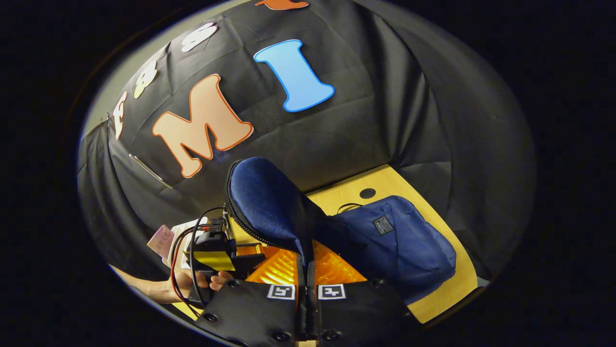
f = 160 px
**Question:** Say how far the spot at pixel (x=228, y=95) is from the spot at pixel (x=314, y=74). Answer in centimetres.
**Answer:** 26.0 centimetres

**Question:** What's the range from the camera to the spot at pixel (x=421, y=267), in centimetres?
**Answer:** 16.9 centimetres

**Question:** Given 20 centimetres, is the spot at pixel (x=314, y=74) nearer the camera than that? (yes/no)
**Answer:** No

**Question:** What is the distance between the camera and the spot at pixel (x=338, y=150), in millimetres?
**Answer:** 475 millimetres

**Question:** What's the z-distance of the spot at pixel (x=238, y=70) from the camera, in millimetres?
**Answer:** 312 millimetres

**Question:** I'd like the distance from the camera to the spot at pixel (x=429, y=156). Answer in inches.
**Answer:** 18.2 inches

